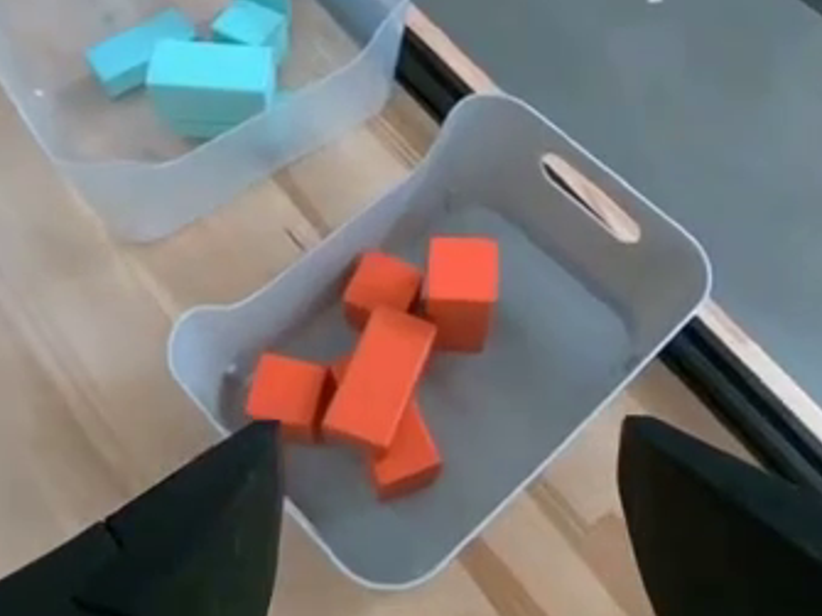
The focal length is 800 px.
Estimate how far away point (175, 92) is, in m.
0.410
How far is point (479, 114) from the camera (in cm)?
37.4
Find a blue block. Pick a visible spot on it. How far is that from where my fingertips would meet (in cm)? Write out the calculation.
Where the fingertips would meet: pixel (462, 449), depth ≈ 10.9 cm
Blue block: pixel (121, 55), depth ≈ 46.1 cm
Forward = object depth - fingertip depth = 46.1 - 10.9 = 35.2 cm
Right of the fingertips ≈ -16.4 cm
Down from the fingertips ≈ -16.9 cm
Total distance = √(forward² + right² + down²) = √(35.2² + (-16.4)² + (-16.9)²) = 42.4 cm
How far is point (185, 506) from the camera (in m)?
0.078
